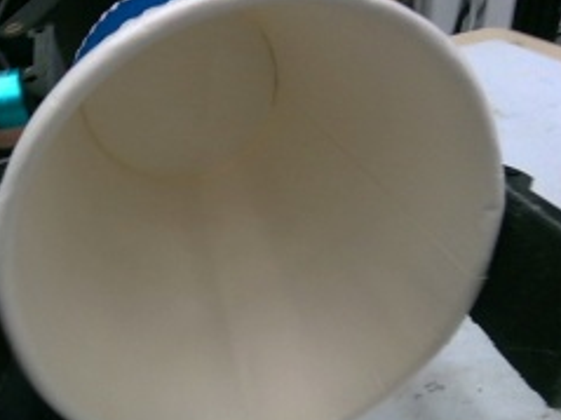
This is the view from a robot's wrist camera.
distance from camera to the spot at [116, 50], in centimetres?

6.3 centimetres

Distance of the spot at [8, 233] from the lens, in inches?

2.7 inches

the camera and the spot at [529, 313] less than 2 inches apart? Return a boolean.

false

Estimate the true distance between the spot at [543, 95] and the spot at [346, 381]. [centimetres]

50.5 centimetres

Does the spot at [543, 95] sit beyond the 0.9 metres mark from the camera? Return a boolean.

false

